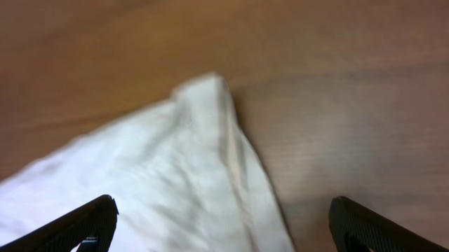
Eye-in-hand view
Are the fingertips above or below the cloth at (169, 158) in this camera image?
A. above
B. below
B
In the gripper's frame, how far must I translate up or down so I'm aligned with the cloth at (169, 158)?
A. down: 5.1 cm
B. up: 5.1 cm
A
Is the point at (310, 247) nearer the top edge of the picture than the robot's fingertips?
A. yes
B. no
B
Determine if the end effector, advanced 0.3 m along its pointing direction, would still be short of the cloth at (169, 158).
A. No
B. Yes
A
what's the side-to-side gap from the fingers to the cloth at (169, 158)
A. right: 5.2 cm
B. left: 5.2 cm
B
